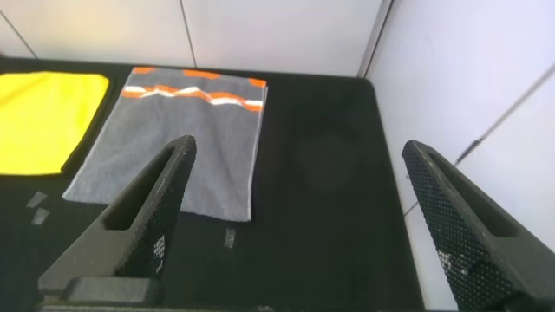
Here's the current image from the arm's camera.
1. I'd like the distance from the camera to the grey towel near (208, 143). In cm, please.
54.7 centimeters
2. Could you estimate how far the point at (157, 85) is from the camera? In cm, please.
63.3 centimeters
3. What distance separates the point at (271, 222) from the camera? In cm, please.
47.1 centimeters
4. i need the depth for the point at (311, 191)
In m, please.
0.508 meters
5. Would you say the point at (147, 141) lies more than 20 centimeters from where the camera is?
Yep
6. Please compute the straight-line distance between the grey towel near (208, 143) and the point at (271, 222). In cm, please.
19.9 centimeters
